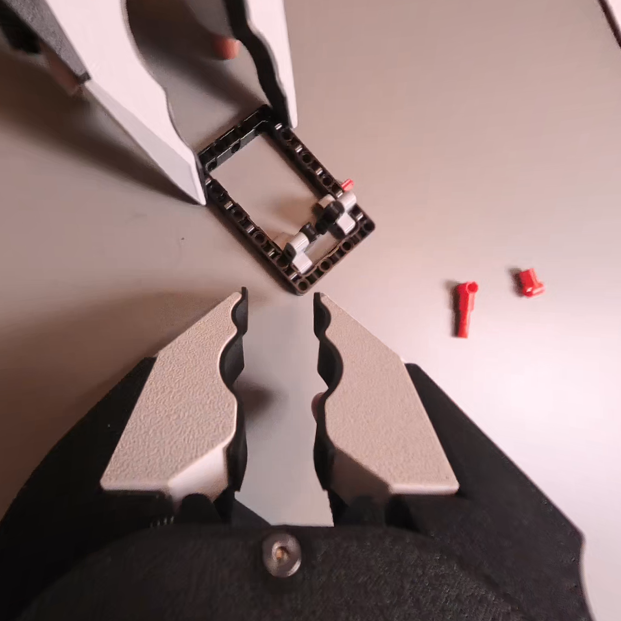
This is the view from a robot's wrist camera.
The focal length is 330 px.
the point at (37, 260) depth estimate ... 0.15 m.
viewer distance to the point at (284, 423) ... 0.16 m.
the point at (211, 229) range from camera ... 0.17 m.
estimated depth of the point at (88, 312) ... 0.15 m.
